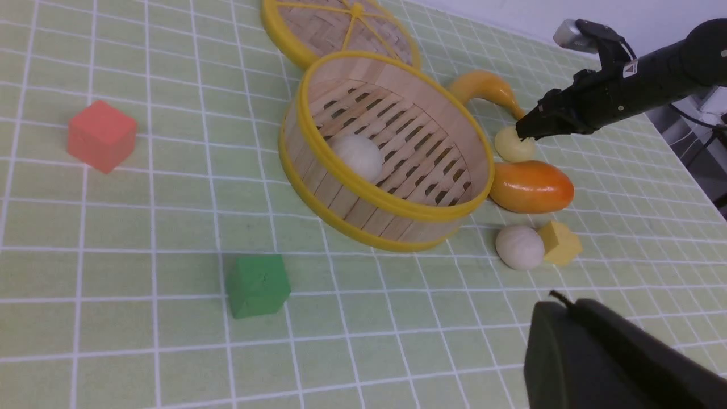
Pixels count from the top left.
quick q: the spot at pixel (108, 251) farther from cam than the spot at pixel (473, 131)? Write 1 for yes and 0 for no. 0
Quick one: the spot at pixel (484, 103) nearer the lens than the spot at pixel (577, 292)? Write 1 for yes and 0 for no. 0
Hey, which is nearer the camera, the spot at pixel (103, 242) or the spot at pixel (664, 54)? spot at pixel (103, 242)
What depth would a depth sensor at the camera report for the spot at pixel (559, 93) in cm? Roughly is fine. 61
